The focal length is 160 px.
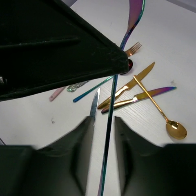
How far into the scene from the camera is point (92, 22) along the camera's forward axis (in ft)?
1.873

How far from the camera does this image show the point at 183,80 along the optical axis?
1.431 feet

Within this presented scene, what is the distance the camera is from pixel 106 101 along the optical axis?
0.452m

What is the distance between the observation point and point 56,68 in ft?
0.306

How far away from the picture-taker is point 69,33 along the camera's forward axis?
0.091 m

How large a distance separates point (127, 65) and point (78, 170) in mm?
70

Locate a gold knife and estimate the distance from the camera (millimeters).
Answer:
[130, 84], 458 millimeters

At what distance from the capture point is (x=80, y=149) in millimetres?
84

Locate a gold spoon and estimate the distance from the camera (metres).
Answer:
(176,130), 0.376 metres

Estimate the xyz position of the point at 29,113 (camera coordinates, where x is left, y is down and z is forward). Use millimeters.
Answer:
(206, 46, 487)

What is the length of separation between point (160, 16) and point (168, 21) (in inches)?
1.36

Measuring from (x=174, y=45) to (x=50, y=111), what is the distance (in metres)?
0.421

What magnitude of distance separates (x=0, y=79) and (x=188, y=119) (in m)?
0.426

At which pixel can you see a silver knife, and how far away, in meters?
[94, 104], 0.458 meters

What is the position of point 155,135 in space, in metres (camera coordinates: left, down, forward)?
(-0.143, 0.095, 0.400)

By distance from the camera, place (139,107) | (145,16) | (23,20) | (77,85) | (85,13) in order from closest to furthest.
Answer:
1. (23,20)
2. (139,107)
3. (77,85)
4. (145,16)
5. (85,13)

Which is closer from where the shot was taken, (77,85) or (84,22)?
(84,22)

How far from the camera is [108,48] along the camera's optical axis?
9.9 centimetres

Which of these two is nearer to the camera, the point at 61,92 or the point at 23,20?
the point at 23,20

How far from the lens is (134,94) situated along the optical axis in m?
0.447
